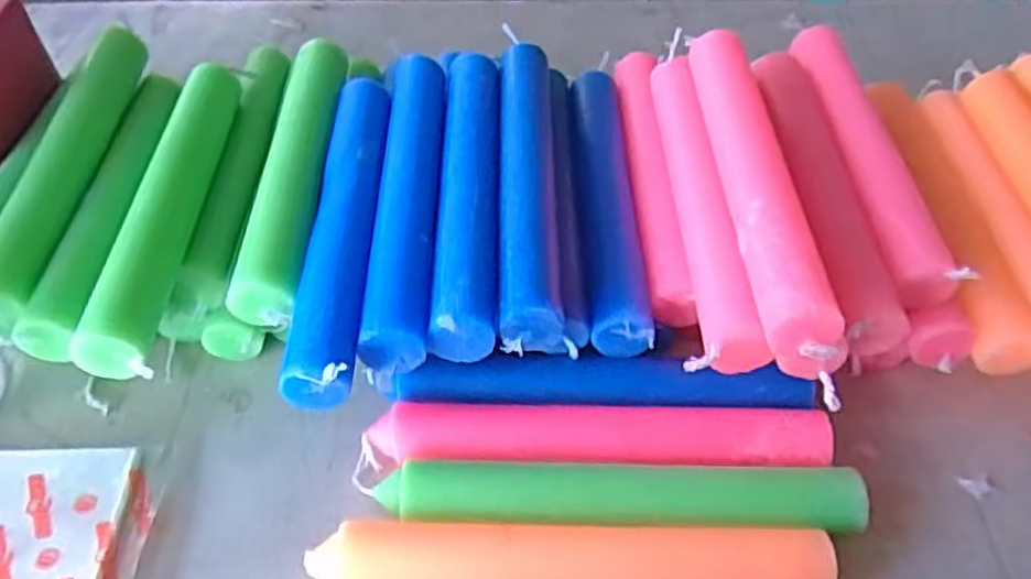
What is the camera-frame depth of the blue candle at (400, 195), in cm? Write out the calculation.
Opposite edges: (414, 54), (391, 372)
Physical span across the view: about 15.7 cm
Span in the image = sqrt((414 - 391)^2 + (372 - 54)^2) = 319 px
Focal length: about 810 px
Distance = focal length * physical span / span in the image = 810 * 15.7 / 319 = 39.9 cm
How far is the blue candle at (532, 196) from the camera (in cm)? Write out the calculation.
Opposite edges: (532, 44), (532, 350)
Physical span across the view: about 15.3 cm
Span in the image = 350 - 44 = 306 px
Distance = focal length * physical span / span in the image = 810 * 15.3 / 306 = 40.5 cm
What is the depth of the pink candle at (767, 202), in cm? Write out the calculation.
Opposite edges: (704, 33), (819, 373)
Physical span across the view: about 16.3 cm
Span in the image = sqrt((819 - 704)^2 + (373 - 33)^2) = 359 px
Distance = focal length * physical span / span in the image = 810 * 16.3 / 359 = 36.8 cm
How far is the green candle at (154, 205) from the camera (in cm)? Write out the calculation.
Opposite edges: (207, 62), (104, 378)
Physical span across the view: about 15.7 cm
Span in the image = sqrt((207 - 104)^2 + (378 - 62)^2) = 332 px
Distance = focal length * physical span / span in the image = 810 * 15.7 / 332 = 38.3 cm
